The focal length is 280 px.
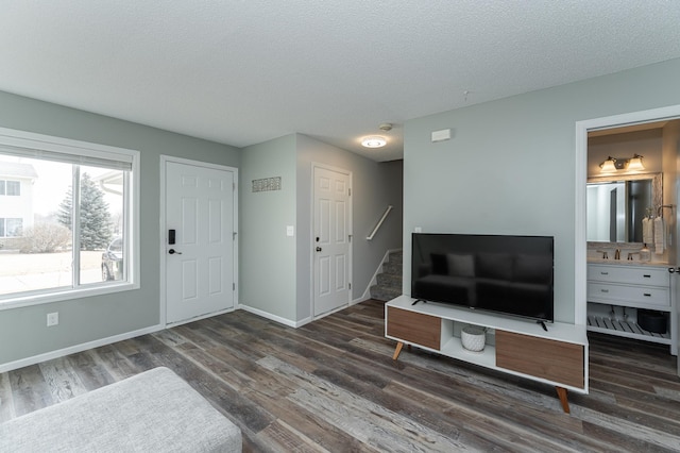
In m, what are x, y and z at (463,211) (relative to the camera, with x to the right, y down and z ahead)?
(1.23, -0.15, 2.83)

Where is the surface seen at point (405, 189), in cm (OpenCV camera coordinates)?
(74, -41, 320)

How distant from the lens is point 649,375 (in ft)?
7.86

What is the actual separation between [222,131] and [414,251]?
108 inches

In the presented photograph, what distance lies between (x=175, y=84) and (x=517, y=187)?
10.1ft

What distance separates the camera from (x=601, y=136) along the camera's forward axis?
3488 mm

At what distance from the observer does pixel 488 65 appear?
2084mm

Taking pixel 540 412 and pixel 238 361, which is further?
pixel 238 361

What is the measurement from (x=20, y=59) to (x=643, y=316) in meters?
6.07

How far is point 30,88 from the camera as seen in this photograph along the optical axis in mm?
2441

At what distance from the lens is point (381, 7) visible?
1.54 meters

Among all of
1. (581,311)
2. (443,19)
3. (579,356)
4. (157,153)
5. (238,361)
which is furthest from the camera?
(157,153)

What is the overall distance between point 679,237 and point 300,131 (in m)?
3.87

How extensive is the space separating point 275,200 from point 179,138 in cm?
144

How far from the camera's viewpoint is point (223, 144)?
13.6ft

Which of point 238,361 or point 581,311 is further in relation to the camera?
point 238,361

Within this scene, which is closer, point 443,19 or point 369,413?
point 443,19

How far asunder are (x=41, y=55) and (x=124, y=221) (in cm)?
175

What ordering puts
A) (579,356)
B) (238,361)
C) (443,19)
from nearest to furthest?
(443,19) < (579,356) < (238,361)

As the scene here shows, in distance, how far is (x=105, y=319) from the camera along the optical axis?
10.1 ft

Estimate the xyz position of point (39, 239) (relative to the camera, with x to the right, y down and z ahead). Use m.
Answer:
(-2.91, 0.13, 2.75)

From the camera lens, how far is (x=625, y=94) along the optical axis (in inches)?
84.7

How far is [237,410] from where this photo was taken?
201cm
